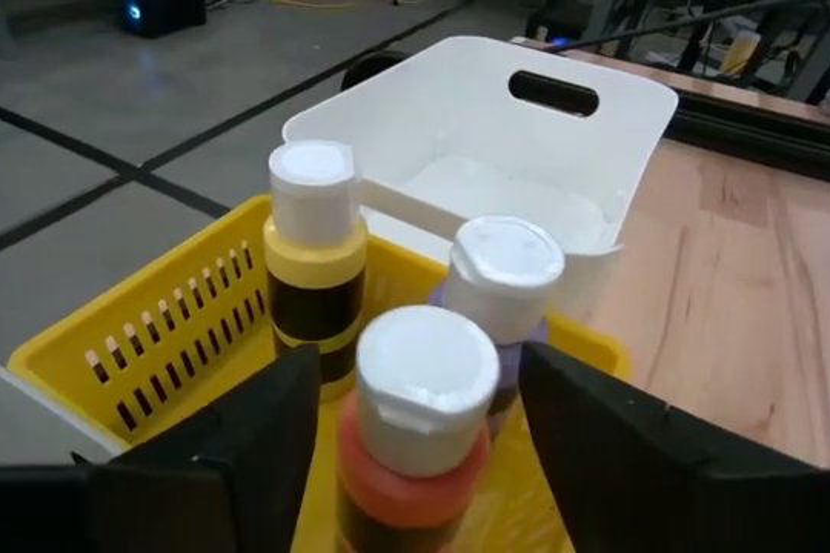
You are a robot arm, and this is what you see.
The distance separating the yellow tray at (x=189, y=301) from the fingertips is four inches.
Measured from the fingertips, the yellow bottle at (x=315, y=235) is two inches away.
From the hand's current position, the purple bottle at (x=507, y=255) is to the right.
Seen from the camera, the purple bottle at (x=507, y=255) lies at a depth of five inches.
